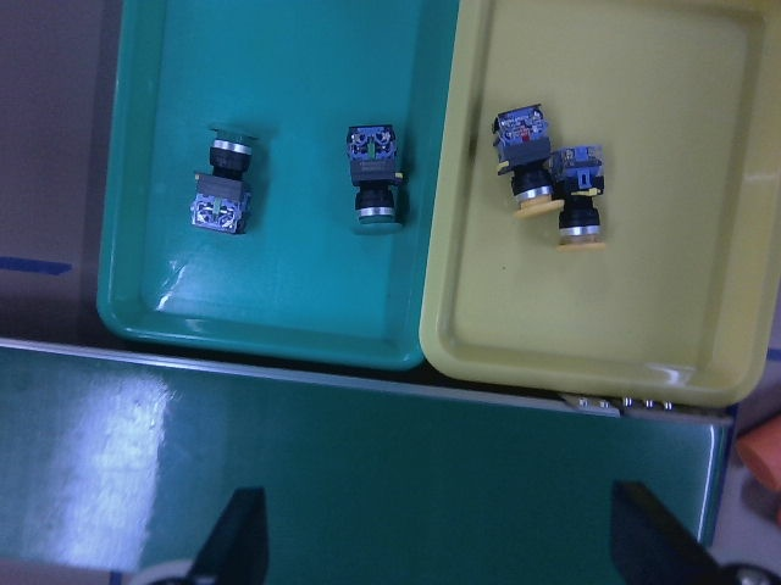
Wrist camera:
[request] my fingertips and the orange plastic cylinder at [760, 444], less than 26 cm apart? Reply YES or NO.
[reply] NO.
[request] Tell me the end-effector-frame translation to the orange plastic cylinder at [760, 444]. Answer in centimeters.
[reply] 27.1 cm to the right, then 9.0 cm down, then 26.8 cm forward.
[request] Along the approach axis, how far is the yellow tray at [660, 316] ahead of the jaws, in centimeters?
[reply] About 29.3 cm.
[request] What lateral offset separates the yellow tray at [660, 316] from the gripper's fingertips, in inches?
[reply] 7.9 in to the right.
